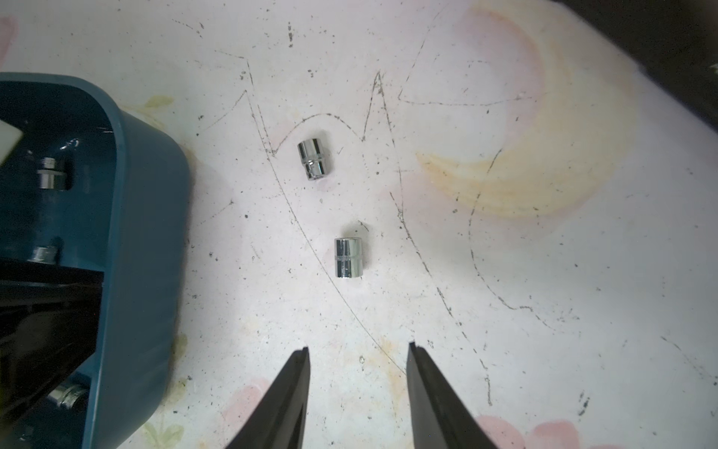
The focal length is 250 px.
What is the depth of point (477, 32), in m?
0.18
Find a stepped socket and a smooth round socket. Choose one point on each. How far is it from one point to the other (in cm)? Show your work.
Stepped socket: pixel (315, 159), depth ≈ 18.0 cm
Smooth round socket: pixel (348, 257), depth ≈ 17.5 cm
Difference in the image plane ≈ 6.9 cm
Depth difference = 18.0 − 17.5 = 0.5 cm
Distance = √(difference in the image plane² + depth difference²) = √(6.9² + 0.5²) = 6.9 cm
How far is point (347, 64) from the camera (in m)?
0.20
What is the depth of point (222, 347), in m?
0.20
